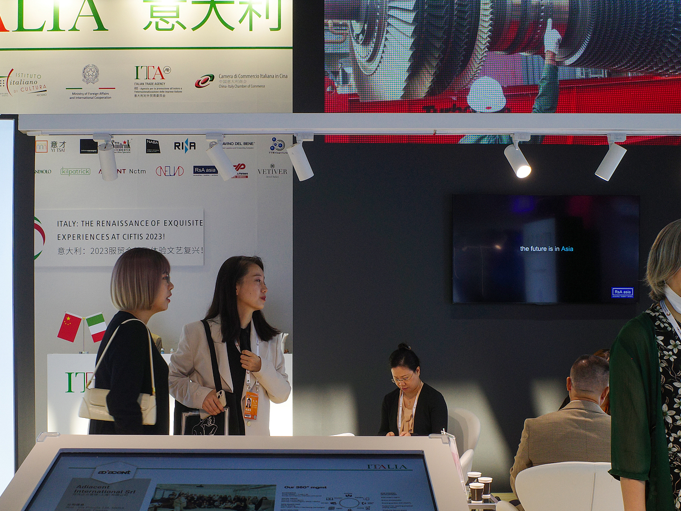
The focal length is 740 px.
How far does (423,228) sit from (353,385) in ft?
3.88

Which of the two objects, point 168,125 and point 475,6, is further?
point 475,6

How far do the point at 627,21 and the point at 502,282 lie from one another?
1.91 meters

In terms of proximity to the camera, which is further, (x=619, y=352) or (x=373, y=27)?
(x=373, y=27)

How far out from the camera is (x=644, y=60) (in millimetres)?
5099

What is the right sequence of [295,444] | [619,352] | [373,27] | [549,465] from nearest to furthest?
[295,444] < [619,352] < [549,465] < [373,27]

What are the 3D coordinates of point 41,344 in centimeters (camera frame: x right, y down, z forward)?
(-216, 64, 525)

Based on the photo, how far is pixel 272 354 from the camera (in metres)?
4.01

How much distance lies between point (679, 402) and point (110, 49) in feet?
15.3

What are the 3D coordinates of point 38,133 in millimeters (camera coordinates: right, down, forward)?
(-1214, -489, 2953)

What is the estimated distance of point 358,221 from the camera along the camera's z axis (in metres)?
5.16

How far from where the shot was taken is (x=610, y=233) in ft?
16.9

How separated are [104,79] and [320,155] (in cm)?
170

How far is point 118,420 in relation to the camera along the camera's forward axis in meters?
2.85

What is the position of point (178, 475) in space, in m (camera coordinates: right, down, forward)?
(-0.31, 0.42, 1.40)

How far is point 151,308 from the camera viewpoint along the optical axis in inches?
124

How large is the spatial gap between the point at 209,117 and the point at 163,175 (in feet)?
8.47

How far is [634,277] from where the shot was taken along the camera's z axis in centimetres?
514

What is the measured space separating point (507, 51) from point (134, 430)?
357 centimetres

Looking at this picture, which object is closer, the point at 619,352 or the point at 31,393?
the point at 619,352

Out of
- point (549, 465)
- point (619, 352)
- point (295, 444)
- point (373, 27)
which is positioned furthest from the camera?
point (373, 27)

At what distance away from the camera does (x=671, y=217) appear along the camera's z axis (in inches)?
205

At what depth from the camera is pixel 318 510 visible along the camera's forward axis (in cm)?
130
